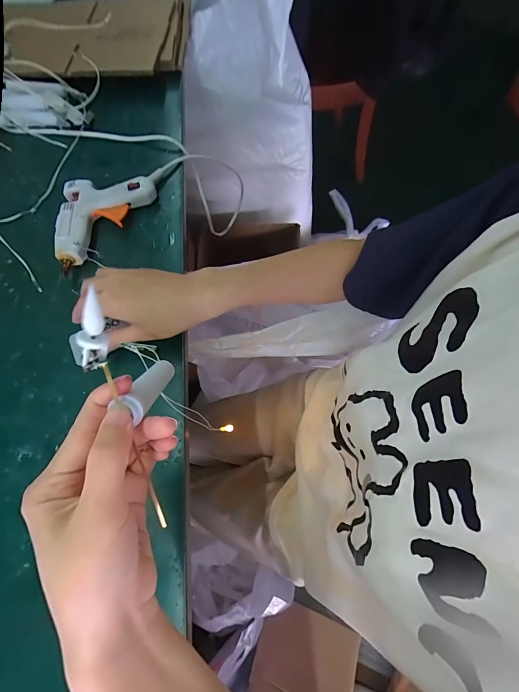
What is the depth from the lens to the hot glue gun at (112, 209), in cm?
39.3
